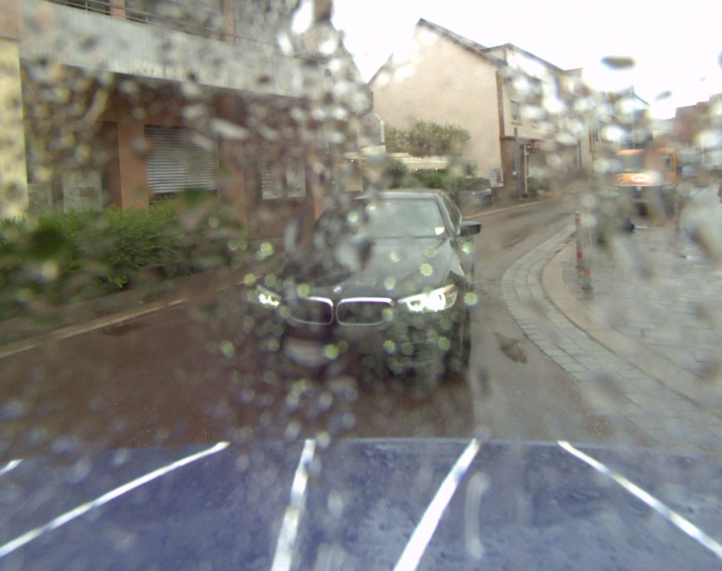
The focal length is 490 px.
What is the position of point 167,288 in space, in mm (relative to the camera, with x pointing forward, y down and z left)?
(7599, 47, 3058)

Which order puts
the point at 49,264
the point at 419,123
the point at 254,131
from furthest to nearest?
the point at 419,123 → the point at 254,131 → the point at 49,264

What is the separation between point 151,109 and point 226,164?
2.40 metres

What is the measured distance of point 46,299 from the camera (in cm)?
561

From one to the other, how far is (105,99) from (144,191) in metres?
2.10

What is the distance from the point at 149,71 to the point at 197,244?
12.1ft

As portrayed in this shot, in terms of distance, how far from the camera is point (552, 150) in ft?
111

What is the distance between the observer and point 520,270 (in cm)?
841

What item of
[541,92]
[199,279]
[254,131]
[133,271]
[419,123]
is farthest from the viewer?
[541,92]

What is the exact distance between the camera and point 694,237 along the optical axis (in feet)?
38.4

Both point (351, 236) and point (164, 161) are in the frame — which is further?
point (164, 161)

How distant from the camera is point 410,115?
29.9m

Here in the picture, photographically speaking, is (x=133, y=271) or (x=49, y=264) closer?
(x=49, y=264)

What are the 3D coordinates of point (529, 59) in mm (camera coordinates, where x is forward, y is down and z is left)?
(29299, -13765, -10243)

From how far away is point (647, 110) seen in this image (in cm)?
7778

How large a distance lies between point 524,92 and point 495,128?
3836mm

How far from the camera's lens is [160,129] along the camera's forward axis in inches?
407

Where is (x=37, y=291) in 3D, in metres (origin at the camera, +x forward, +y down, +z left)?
(5.46, 0.09, 3.76)

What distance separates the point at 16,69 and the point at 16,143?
202 centimetres

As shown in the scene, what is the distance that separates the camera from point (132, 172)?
9.98m

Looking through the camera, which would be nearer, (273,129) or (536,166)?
(273,129)

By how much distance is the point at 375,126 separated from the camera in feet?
56.2

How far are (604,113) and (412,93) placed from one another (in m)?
24.8
